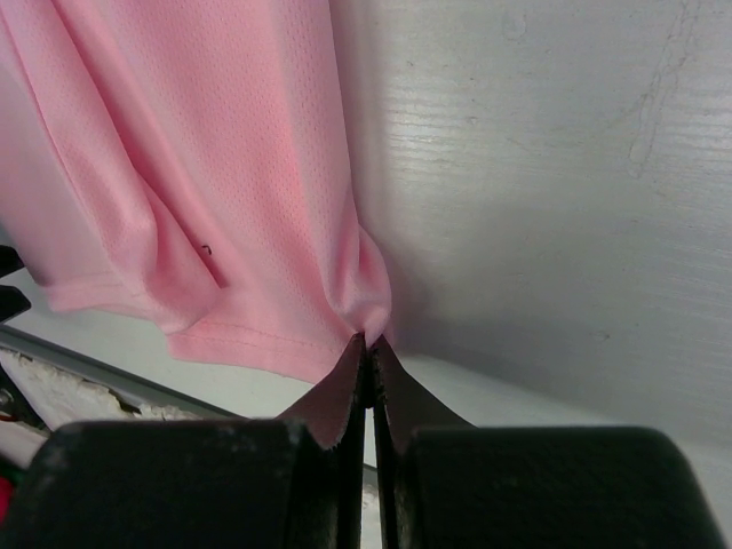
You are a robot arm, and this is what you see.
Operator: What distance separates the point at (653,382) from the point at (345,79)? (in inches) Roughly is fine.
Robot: 4
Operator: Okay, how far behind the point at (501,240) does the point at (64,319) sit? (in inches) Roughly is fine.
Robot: 6
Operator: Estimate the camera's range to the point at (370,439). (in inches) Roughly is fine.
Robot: 4
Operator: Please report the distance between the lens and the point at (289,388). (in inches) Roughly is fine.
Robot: 8
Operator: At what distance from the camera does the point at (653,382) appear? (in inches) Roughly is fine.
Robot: 5
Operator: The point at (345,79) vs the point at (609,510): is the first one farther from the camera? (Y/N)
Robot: Y
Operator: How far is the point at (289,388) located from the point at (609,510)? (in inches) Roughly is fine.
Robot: 7
